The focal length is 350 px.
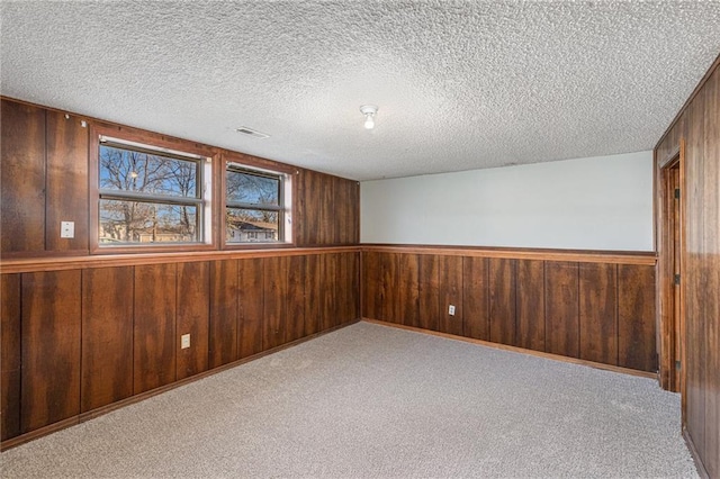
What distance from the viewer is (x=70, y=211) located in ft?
8.36

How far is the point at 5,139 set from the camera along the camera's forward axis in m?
2.24

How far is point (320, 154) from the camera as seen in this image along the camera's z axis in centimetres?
379

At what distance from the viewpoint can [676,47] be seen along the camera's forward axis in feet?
5.16

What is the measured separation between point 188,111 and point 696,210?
3276 millimetres

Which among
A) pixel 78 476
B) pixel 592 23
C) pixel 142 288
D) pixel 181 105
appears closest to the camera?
pixel 592 23

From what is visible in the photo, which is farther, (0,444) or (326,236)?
(326,236)

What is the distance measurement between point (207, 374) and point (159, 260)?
3.86 feet

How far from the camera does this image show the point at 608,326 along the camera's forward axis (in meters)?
3.55

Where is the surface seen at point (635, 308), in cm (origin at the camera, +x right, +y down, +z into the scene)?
(268, 67, 342)

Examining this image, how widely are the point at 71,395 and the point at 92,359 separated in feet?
0.81

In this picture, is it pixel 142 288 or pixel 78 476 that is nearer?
pixel 78 476

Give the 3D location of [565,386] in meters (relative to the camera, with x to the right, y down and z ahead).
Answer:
(1.79, 1.28, 3.07)

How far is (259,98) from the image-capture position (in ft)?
7.32

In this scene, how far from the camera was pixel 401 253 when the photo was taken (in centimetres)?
504

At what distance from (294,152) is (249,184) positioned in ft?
2.37

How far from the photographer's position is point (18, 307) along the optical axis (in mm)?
2203

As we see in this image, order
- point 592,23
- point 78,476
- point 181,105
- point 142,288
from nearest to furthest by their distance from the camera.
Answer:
point 592,23, point 78,476, point 181,105, point 142,288

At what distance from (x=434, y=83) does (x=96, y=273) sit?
2.67 meters

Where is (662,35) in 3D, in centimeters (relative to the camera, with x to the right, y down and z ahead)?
(127, -86, 148)

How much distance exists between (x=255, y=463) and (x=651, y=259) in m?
3.77

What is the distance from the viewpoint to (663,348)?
3.06 m
